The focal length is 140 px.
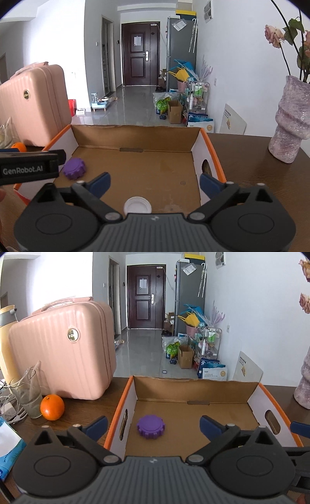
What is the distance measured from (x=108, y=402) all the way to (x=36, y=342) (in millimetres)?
232

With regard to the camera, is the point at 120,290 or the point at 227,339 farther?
the point at 120,290

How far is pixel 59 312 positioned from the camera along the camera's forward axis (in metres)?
0.212

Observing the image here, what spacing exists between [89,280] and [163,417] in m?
2.578

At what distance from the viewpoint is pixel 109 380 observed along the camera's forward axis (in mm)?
348

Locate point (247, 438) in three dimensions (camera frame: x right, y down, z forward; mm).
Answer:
(62, 39, 77)

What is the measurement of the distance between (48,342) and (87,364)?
0.109 metres

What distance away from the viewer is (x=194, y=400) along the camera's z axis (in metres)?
0.343

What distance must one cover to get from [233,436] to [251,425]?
0.272 metres

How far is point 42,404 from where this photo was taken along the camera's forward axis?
255 millimetres

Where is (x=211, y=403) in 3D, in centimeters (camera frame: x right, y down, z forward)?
(14.4, 5.7, 34.1)

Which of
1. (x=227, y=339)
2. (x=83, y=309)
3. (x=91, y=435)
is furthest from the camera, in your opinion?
(x=227, y=339)

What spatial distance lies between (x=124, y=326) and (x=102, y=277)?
6.502 ft

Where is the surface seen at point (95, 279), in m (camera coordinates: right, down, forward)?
(-1.034, -1.776, 1.909)

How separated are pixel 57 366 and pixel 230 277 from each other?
6.151ft

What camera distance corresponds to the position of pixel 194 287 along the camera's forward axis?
2210 mm

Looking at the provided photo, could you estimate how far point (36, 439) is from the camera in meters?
0.062

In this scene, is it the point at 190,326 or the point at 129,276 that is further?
the point at 129,276

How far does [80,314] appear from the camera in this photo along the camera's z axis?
0.722ft

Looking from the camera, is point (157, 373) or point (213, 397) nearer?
point (213, 397)

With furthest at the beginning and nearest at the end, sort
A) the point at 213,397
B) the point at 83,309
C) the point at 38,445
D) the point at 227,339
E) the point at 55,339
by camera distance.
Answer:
the point at 227,339, the point at 213,397, the point at 55,339, the point at 83,309, the point at 38,445

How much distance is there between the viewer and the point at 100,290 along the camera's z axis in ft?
7.372

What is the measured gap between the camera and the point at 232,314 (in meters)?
1.333
